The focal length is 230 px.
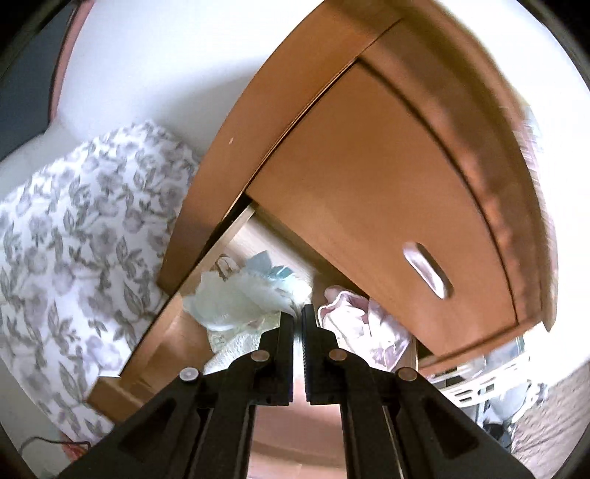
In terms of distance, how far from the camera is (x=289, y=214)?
20.7 centimetres

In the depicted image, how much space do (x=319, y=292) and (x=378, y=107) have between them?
27.0cm

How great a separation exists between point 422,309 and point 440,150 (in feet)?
0.611

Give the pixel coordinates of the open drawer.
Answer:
(236,236)

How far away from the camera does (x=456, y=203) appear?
153 mm

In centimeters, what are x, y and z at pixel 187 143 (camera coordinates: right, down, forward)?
(-32.8, -33.9, 58.1)

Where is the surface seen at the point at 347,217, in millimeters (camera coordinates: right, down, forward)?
(47, -32, 193)

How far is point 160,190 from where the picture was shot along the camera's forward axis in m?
0.446

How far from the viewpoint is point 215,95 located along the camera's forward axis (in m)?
0.476

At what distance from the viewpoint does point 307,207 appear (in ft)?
0.649

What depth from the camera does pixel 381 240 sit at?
19.8cm

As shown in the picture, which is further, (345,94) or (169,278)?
(169,278)

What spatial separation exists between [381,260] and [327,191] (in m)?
0.088

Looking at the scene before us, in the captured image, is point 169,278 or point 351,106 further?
point 169,278

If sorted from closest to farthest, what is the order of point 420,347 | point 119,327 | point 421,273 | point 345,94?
1. point 345,94
2. point 421,273
3. point 119,327
4. point 420,347

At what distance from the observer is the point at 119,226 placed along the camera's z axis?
342mm

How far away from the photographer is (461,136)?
11.7 centimetres

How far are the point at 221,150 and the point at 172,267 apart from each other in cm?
20.3
